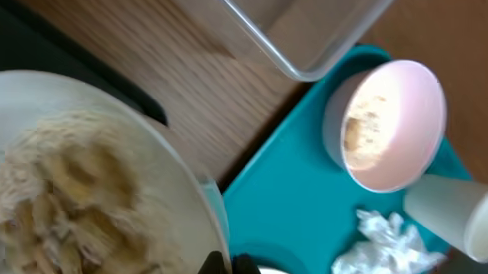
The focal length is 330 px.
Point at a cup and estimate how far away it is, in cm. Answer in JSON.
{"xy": [470, 211], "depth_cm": 30.2}
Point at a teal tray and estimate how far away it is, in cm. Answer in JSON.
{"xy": [294, 197], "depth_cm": 32.4}
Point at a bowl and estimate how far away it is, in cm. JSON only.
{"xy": [401, 80], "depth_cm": 29.0}
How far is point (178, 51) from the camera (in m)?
0.253
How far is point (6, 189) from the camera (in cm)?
12.4
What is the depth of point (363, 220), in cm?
34.6
